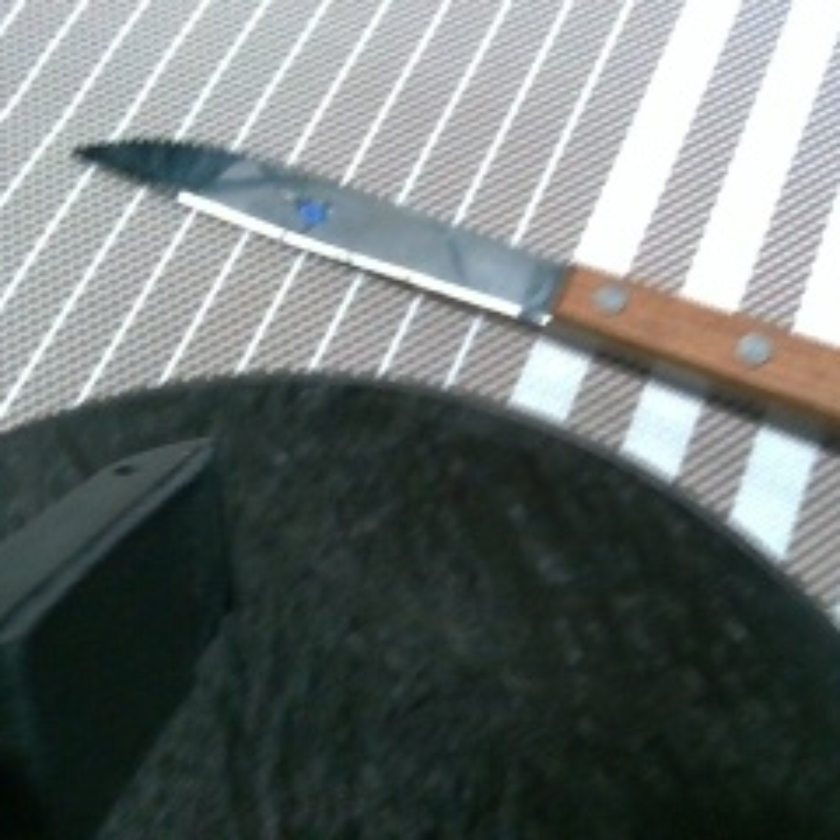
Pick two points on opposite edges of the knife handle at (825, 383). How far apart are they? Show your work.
True size ≈ 1.3 cm
Edge pixels: (814, 418), (836, 352)
Apparent size = sqrt((836 - 814)^2 + (418 - 352)^2) = 70 px
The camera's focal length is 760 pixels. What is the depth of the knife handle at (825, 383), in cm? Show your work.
Depth = focal length * true size / apparent size = 760 * 1.3 / 70 = 14.1 cm
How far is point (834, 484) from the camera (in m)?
0.138
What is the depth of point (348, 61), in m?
0.166
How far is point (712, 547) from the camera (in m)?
0.113
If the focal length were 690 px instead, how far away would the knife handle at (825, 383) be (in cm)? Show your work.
Depth = focal length * true size / apparent size = 690 * 1.3 / 70 = 12.8 cm
